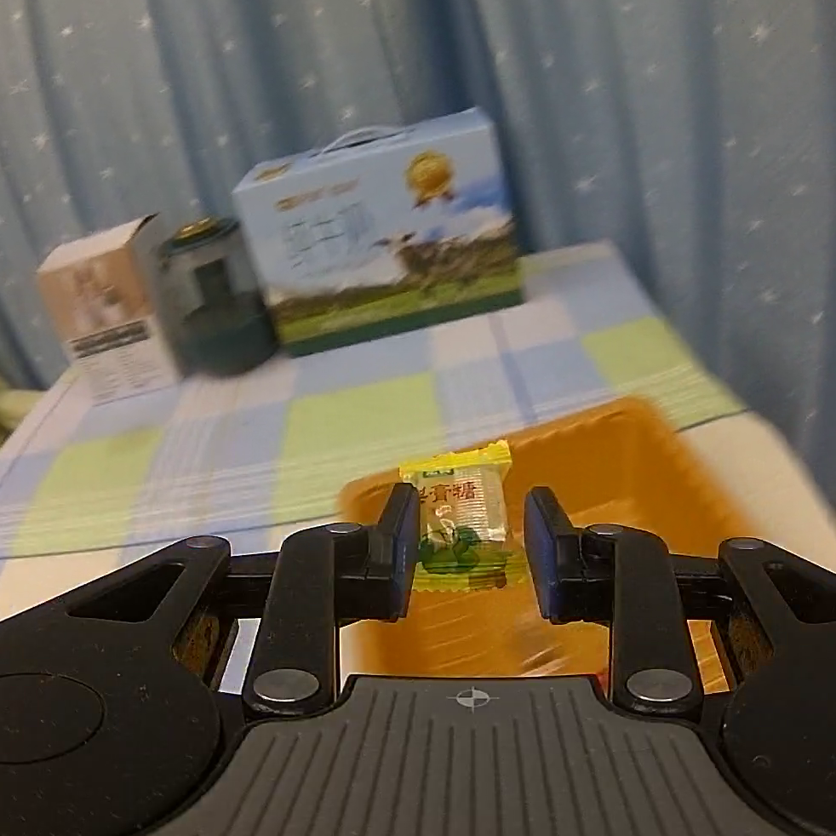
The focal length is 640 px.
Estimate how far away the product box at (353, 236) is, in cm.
67.7
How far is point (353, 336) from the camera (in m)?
0.702
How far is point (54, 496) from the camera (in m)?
0.550
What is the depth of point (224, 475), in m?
0.541
